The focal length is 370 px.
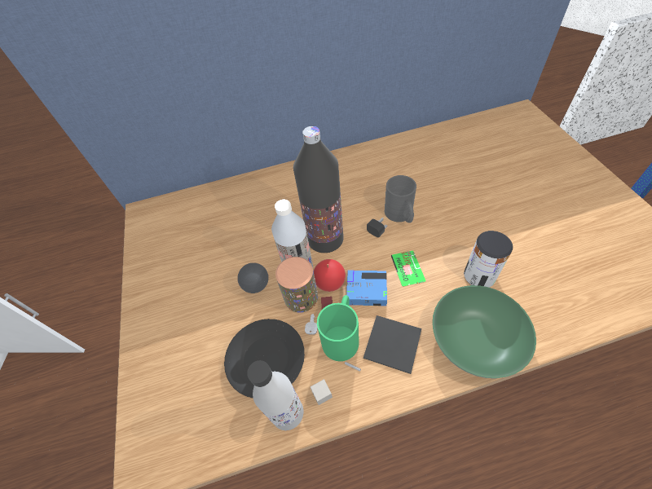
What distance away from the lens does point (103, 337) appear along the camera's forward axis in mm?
1600

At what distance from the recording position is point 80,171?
89.90 inches

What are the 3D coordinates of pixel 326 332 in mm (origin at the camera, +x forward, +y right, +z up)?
(754, 1, -177)

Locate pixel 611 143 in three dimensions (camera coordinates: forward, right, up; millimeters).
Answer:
(2058, 1577, 560)

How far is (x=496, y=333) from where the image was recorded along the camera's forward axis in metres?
0.73

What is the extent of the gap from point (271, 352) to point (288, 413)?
17.1 cm

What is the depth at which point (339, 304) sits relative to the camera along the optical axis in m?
0.69

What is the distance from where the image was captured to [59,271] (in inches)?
72.18

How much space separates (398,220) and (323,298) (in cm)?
27.9

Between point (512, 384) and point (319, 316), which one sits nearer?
point (319, 316)

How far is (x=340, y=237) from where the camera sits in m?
0.86

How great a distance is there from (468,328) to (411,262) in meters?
0.18

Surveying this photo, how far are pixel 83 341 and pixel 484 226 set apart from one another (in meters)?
1.65

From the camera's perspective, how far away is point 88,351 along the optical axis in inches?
61.70

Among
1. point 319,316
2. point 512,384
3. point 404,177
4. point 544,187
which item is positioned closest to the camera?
point 319,316

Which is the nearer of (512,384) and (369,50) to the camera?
(369,50)

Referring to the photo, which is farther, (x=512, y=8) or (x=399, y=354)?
(x=512, y=8)

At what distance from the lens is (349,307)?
26.80 inches

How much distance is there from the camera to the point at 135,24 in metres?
0.72

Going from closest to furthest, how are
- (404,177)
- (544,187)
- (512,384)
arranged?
(404,177)
(544,187)
(512,384)

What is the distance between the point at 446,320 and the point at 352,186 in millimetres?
439

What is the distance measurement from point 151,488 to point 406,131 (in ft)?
3.43

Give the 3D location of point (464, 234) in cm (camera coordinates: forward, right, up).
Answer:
(88.0, 32.8, 2.4)
